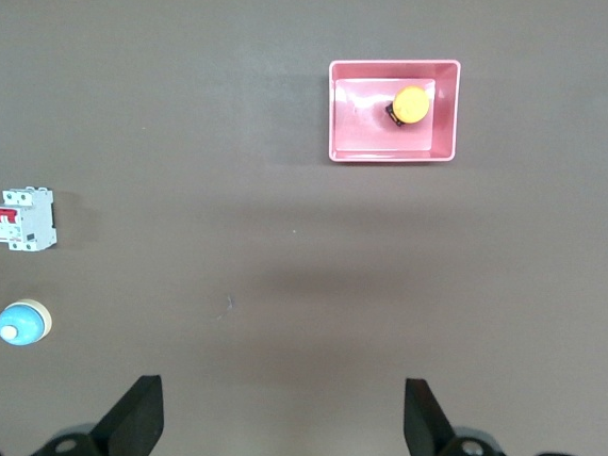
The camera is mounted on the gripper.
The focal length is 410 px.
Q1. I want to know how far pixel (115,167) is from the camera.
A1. About 55.8 cm

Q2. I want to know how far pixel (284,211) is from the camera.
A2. About 56.2 cm

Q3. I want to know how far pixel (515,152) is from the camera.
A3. About 53.5 cm

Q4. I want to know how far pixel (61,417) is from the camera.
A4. About 64.1 cm

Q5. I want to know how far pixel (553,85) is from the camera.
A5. About 51.7 cm

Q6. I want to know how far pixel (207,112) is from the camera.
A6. About 54.0 cm

